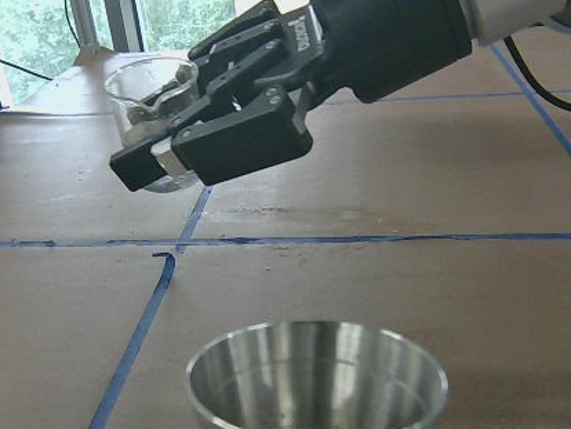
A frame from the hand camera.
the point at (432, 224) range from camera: 0.605 m
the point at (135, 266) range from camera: 0.574 m
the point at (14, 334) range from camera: 0.494 m
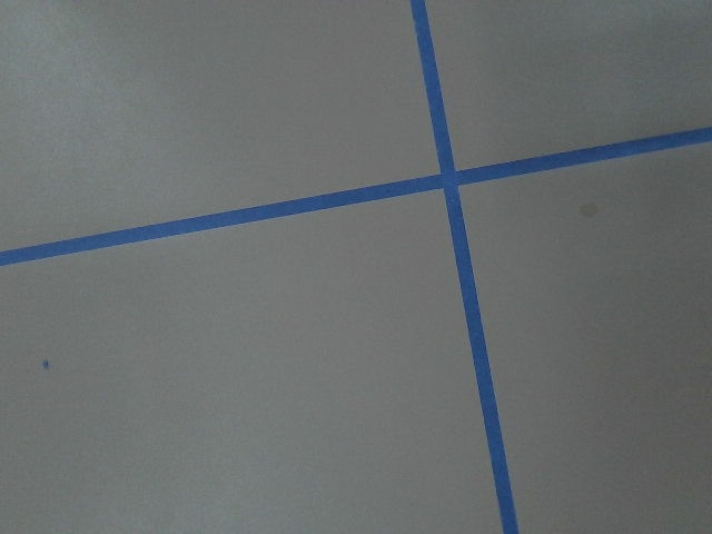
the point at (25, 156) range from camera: 0.373 m
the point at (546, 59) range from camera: 0.352 m
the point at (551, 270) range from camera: 0.349 m
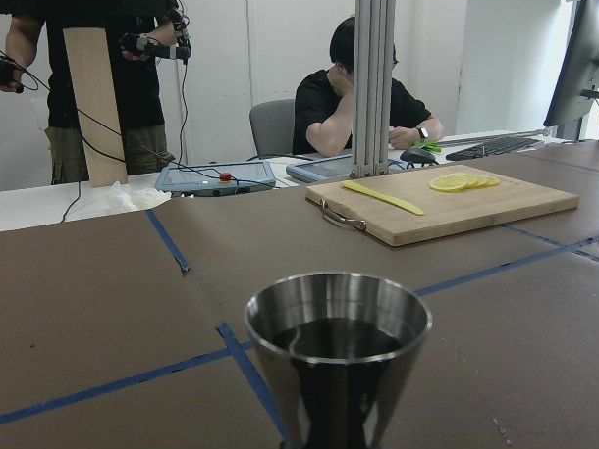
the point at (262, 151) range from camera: 2.007 m
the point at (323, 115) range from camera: 1.568 m
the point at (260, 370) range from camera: 0.335 m
